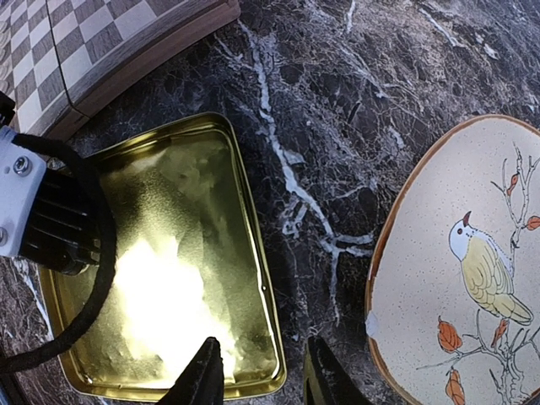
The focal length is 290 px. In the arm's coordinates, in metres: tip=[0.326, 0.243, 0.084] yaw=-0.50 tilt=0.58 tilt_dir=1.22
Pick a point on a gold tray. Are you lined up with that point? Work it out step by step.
Gold tray: pixel (191, 282)
Where the gripper would land: (275, 306)
Error right in the picture ≈ -0.051 m
Error up in the picture ≈ 0.013 m
Picture right, in the arm's axes = (cos(yaw), sin(yaw)) = (cos(-0.50), sin(-0.50)) = (0.878, -0.479)
Picture up, in the arm's axes = (-sin(yaw), cos(yaw)) = (0.479, 0.878)
Move = error right × picture right + error up × picture up = -0.051 × (0.878, -0.479) + 0.013 × (0.479, 0.878) = (-0.039, 0.036) m
Goal = tip + move = (0.326, 0.243) + (-0.039, 0.036) = (0.287, 0.279) m
Distance to move = √((-0.039)² + 0.036²) = 0.053 m
Lined up (within 0.02 m)? 0.053 ≥ 0.02, so no
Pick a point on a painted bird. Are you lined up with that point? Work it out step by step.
Painted bird: pixel (486, 267)
Where the gripper would land: (275, 306)
Error right in the picture ≈ 0.134 m
Error up in the picture ≈ 0.017 m
Picture right, in the arm's axes = (cos(yaw), sin(yaw)) = (cos(-0.50), sin(-0.50)) = (0.878, -0.479)
Picture up, in the arm's axes = (-sin(yaw), cos(yaw)) = (0.479, 0.878)
Move = error right × picture right + error up × picture up = 0.134 × (0.878, -0.479) + 0.017 × (0.479, 0.878) = (0.126, -0.049) m
Goal = tip + move = (0.326, 0.243) + (0.126, -0.049) = (0.452, 0.194) m
Distance to move = √(0.126² + (-0.049)²) = 0.135 m
Lined up (within 0.02 m)? 0.135 ≥ 0.02, so no
